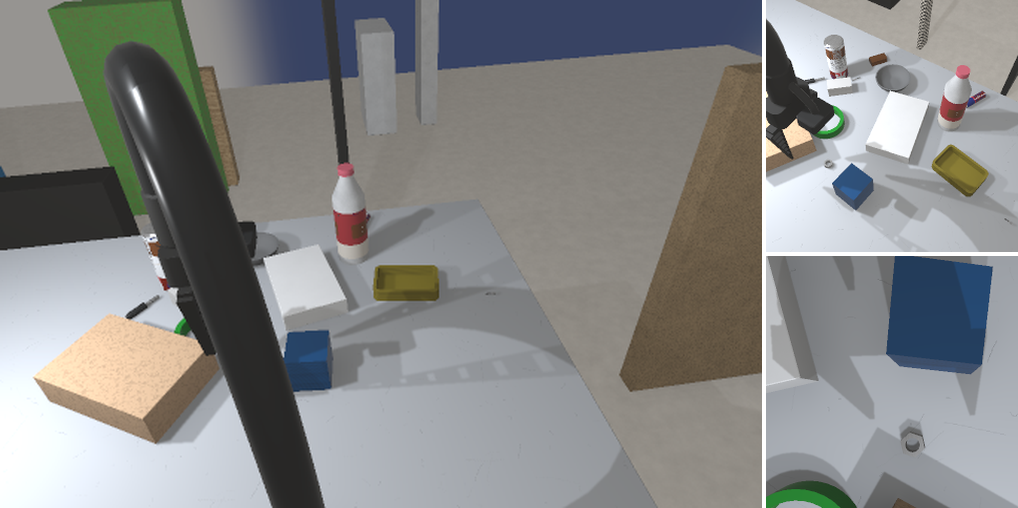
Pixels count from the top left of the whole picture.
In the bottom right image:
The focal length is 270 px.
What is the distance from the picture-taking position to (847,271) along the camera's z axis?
0.870ft

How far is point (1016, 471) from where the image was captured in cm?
22.7

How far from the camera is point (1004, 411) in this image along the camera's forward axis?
233 millimetres

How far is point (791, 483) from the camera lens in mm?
261

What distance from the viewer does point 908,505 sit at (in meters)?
0.236

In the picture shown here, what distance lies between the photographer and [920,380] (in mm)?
248

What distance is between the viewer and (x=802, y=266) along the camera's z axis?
10.71 inches

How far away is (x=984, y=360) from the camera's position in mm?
240

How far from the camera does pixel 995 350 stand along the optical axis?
0.783 feet
